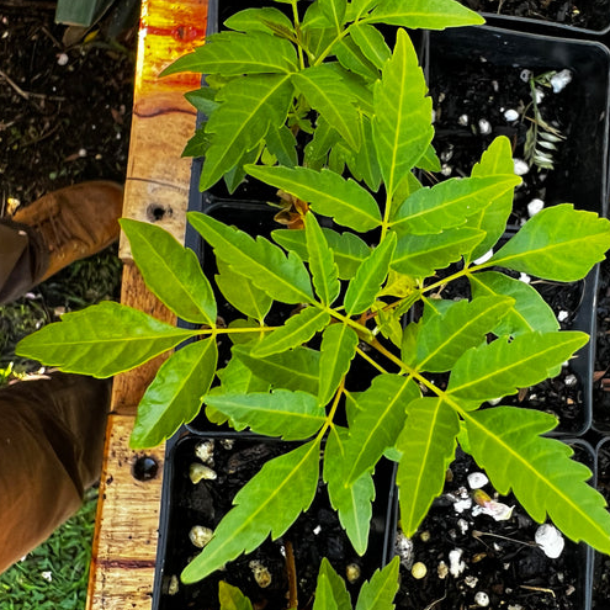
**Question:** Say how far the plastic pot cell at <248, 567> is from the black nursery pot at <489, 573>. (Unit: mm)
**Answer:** Straight line: 108 mm.

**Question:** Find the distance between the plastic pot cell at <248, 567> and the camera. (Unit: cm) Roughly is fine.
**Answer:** I'd estimate 43 cm.

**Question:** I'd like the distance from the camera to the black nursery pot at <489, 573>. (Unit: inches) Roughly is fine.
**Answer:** Close to 18 in.

